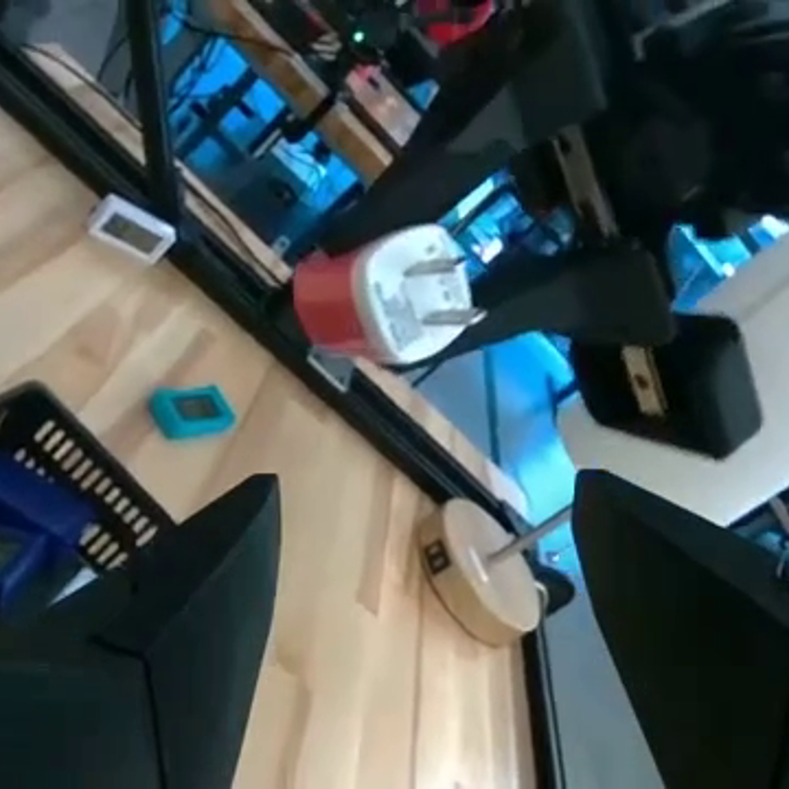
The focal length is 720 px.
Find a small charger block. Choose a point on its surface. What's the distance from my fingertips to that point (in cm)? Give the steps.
Where the fingertips would meet: at (447, 511), depth ≈ 10.9 cm
Small charger block: at (126, 226), depth ≈ 58.8 cm
Ahead = object depth − fingertip depth = 58.8 − 10.9 = 47.9 cm
Right of the fingertips ≈ -21.9 cm
Down from the fingertips ≈ -15.3 cm
Distance = √(ahead² + right² + down²) = √(47.9² + (-21.9)² + (-15.3)²) = 54.8 cm
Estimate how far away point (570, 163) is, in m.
0.206
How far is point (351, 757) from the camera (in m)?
0.439
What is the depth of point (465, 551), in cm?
65.0
